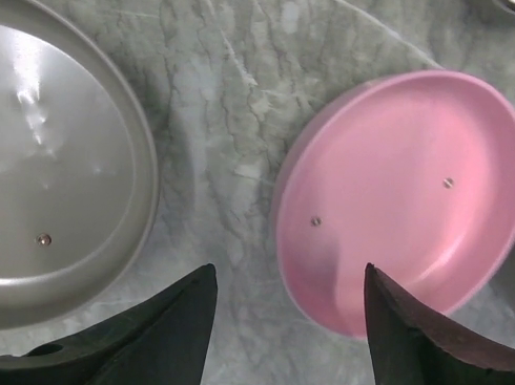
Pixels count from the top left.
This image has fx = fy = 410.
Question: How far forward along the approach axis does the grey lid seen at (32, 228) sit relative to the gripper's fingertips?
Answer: 2.0 centimeters

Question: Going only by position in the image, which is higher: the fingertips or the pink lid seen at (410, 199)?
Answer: the pink lid seen at (410, 199)

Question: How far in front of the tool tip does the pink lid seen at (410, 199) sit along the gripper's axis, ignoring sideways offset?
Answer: 4.6 centimeters

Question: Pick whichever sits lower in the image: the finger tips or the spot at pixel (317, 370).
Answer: the spot at pixel (317, 370)

